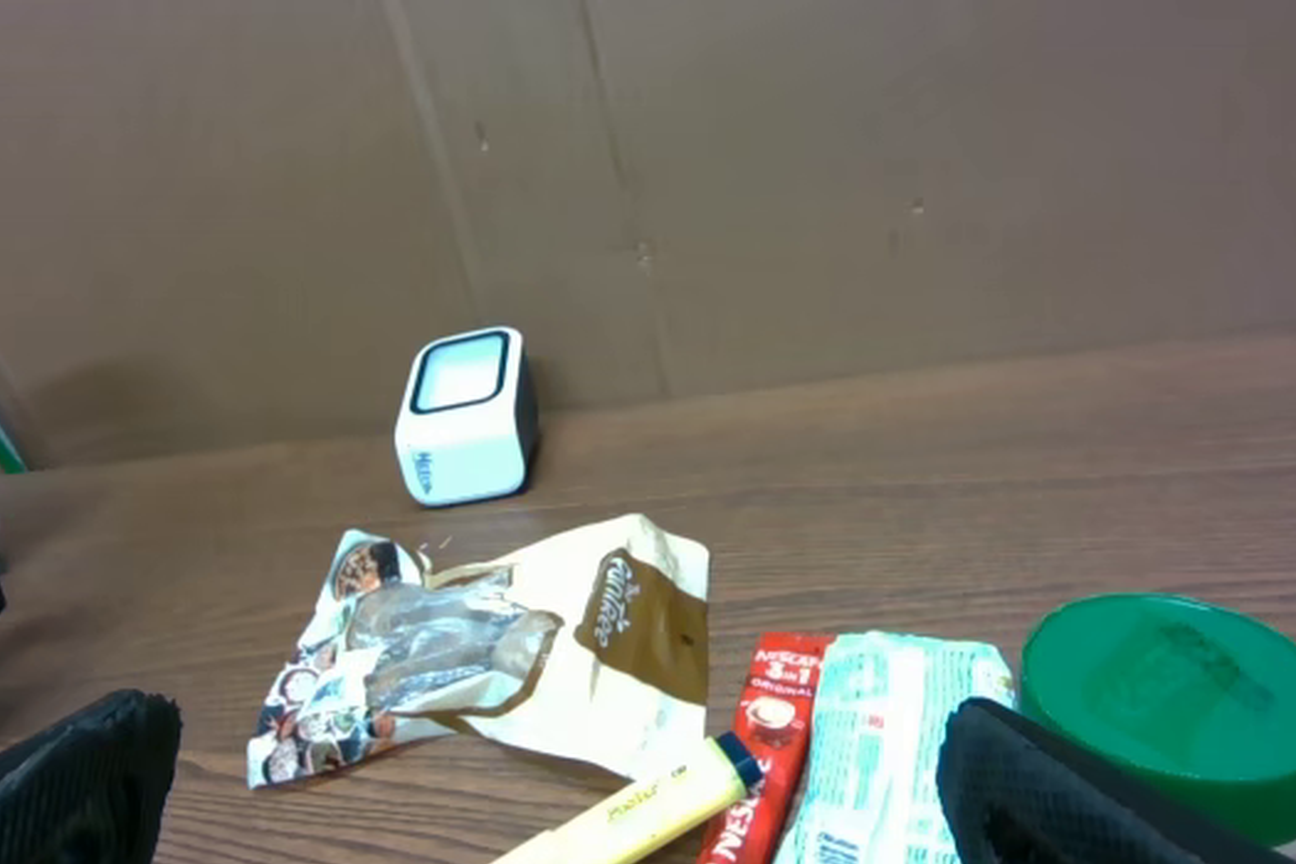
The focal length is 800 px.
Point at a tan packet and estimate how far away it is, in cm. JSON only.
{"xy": [531, 650], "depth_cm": 35.0}
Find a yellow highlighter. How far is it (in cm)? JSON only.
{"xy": [581, 852], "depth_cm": 27.1}
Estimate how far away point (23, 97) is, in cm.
72.7
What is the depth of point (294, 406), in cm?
80.3
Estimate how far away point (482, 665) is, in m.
0.360
